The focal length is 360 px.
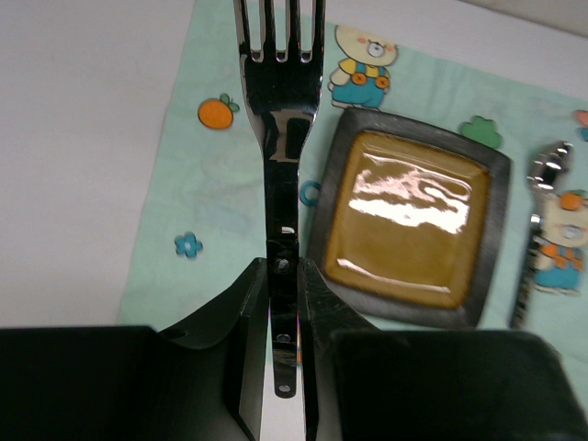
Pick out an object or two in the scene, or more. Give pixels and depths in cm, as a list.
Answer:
- fork (282, 156): 11.8 cm
- dinner table (83, 138): 34.5 cm
- square plate (409, 220): 37.6 cm

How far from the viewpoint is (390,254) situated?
1.220 feet

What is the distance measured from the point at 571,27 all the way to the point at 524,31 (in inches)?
2.16

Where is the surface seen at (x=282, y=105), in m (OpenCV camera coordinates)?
(-0.004, -0.037, 0.112)

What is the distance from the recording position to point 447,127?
0.390 m

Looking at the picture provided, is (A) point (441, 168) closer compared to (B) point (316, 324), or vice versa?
(B) point (316, 324)

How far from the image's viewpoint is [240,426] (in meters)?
0.078

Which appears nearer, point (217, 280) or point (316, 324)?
point (316, 324)

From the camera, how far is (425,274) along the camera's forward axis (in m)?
0.376

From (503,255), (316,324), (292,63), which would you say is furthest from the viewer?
(503,255)

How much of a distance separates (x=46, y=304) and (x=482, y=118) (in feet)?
1.595

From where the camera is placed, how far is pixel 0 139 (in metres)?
0.336

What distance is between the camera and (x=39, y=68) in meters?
0.342

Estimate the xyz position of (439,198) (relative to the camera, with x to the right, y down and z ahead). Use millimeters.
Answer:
(152, -28, 380)

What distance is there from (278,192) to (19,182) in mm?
334

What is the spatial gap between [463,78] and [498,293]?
240mm

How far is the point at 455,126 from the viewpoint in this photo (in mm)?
391

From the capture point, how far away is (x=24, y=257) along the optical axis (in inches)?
13.16
